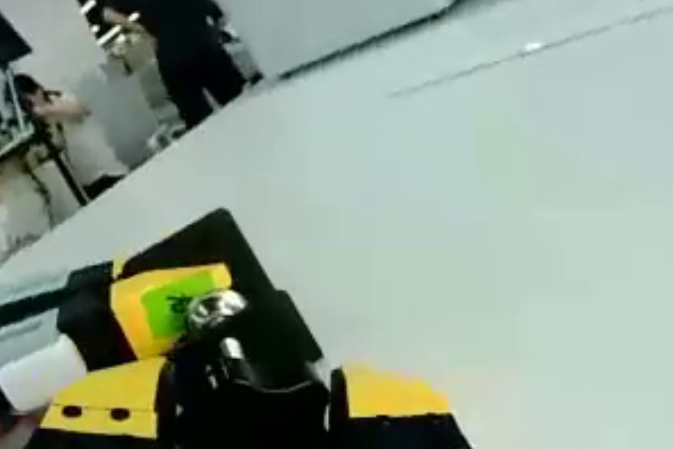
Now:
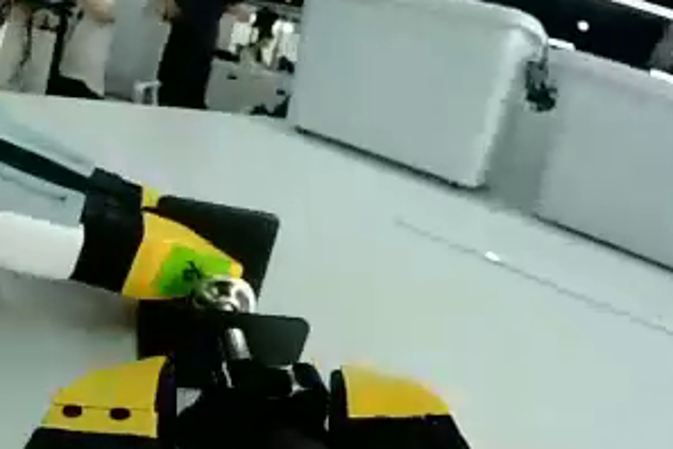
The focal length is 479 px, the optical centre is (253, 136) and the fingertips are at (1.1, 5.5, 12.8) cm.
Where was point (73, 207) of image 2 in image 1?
[49, 325]
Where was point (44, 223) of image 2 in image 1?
[35, 354]
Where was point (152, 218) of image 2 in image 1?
[120, 285]
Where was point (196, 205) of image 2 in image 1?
[156, 247]
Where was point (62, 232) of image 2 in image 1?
[52, 350]
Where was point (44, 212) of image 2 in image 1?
[32, 345]
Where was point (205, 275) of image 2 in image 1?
[190, 299]
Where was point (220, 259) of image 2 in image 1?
[199, 274]
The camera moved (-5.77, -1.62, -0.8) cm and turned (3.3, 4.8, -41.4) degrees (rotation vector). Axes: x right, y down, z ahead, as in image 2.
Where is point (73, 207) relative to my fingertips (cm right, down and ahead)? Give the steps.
Match in image 1: (49, 325)
Lens distortion: too large to triangulate
Depth by eye ≈ 14.8 cm
Right of the camera ≈ -5.9 cm
Down from the camera ≈ 2.3 cm
From the fingertips = (right, down, depth) - fingertips = (-5.9, 2.3, 14.8) - (1.1, 5.5, 12.8) = (-7.0, -3.2, 2.0) cm
Between the fingers? no
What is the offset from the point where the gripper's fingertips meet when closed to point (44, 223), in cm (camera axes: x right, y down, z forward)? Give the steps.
Match in image 1: (35, 354)
Lens distortion: too large to triangulate
Depth by eye ≈ 13.9 cm
Right of the camera ≈ -6.6 cm
Down from the camera ≈ 2.7 cm
From the fingertips = (right, down, depth) - fingertips = (-6.6, 2.7, 13.9) - (1.1, 5.5, 12.8) = (-7.7, -2.8, 1.1) cm
Between the fingers? no
